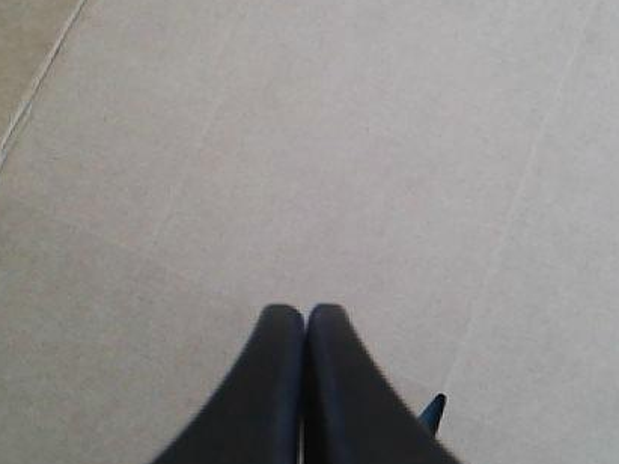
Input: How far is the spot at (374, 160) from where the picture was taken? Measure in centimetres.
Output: 29 centimetres.
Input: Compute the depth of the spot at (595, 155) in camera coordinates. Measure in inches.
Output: 11 inches.
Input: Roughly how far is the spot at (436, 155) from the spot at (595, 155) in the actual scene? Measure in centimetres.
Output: 6 centimetres.
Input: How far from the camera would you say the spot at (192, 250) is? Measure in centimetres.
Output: 28 centimetres.
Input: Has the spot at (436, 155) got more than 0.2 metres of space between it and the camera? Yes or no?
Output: Yes.
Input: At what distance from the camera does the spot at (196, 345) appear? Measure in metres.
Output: 0.28 metres.
